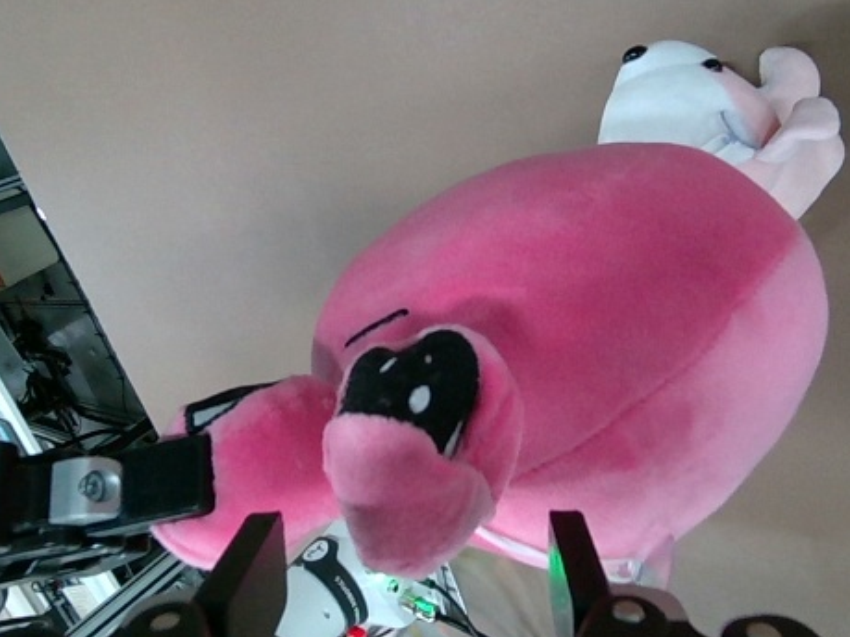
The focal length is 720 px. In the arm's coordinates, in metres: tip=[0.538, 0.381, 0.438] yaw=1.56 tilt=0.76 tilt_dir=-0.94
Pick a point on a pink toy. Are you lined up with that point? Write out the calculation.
Pink toy: at (587, 332)
Going straight down, the gripper lands at: (432, 523)
Offset right in the picture ~ 0.007 m
Offset up in the picture ~ 0.023 m
Picture right, in the arm's axes = (cos(yaw), sin(yaw)) = (cos(1.56), sin(1.56)) = (0.011, 1.000)
Picture up, in the arm's axes = (-sin(yaw), cos(yaw)) = (-1.000, 0.011)
Move = offset right * picture right + offset up * picture up = 0.007 * (0.011, 1.000) + 0.023 * (-1.000, 0.011) = (-0.023, 0.007) m
New position = tip + move = (0.538, 0.381) + (-0.023, 0.007) = (0.515, 0.388) m
Distance to move = sqrt((-0.023)**2 + 0.007**2) = 0.024 m
Lined up (within 0.02 m)? 0.024 >= 0.02, so no
